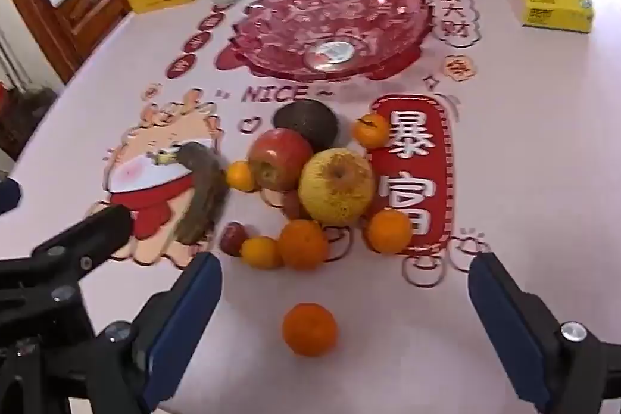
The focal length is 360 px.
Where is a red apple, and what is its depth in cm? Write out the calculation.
Position in the image: (278, 153)
Edge pixels: (262, 187), (292, 130)
Apparent size = sqrt((292 - 262)^2 + (187 - 130)^2) = 64 px
Real size: about 6.2 cm
Depth = focal length * real size / apparent size = 360 * 6.2 / 64 = 34.9 cm
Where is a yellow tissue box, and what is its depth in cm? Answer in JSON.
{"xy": [540, 6], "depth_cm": 47.9}
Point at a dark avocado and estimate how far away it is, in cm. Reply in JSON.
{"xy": [312, 119], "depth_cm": 37.2}
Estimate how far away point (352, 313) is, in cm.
29.2
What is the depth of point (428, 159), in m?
0.382
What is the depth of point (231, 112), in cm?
46.0
